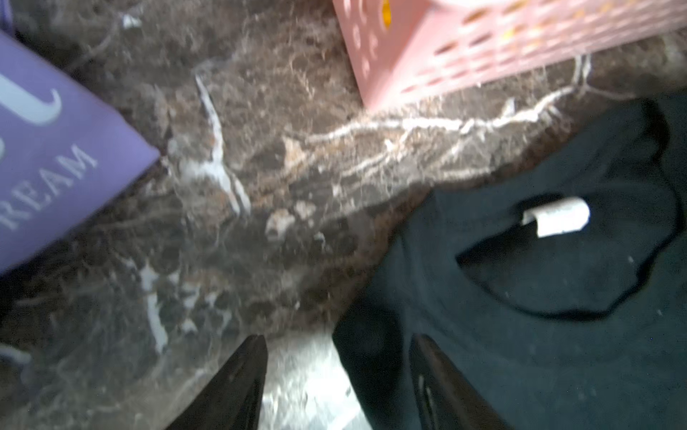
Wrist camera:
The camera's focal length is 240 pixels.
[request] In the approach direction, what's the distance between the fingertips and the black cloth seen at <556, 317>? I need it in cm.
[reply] 3.3 centimeters
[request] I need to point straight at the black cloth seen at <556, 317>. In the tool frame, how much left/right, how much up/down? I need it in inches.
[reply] right: 4.9 inches; down: 0.9 inches
